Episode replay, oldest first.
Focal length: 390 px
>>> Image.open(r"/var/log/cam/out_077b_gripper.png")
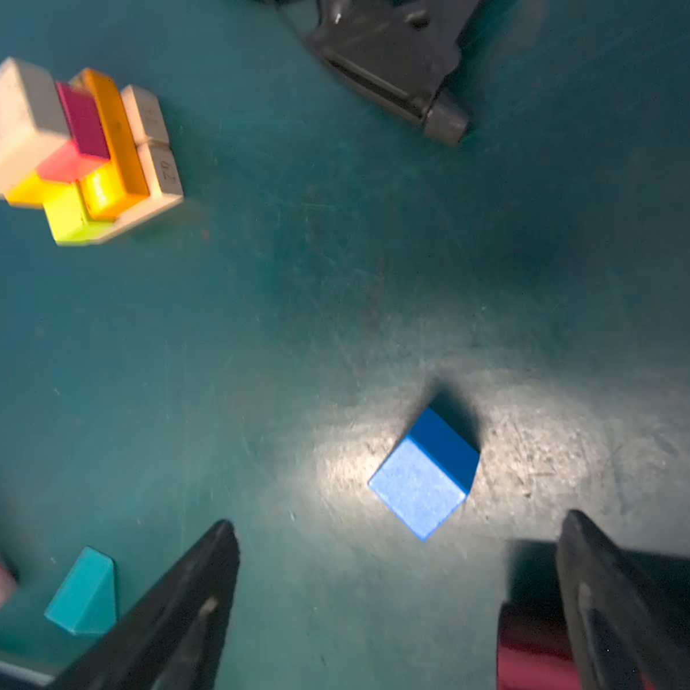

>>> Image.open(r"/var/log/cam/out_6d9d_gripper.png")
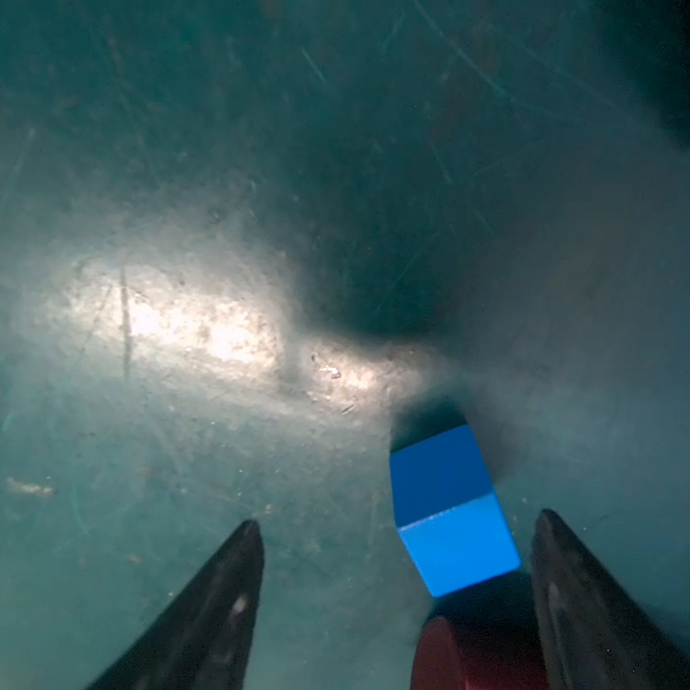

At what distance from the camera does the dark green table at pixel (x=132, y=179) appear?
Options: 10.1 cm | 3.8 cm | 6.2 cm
10.1 cm
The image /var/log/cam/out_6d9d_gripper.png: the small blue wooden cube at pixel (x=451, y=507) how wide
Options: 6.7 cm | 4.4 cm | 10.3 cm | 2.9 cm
2.9 cm
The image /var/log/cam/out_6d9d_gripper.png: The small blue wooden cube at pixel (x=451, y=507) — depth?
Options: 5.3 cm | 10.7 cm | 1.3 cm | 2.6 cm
10.7 cm
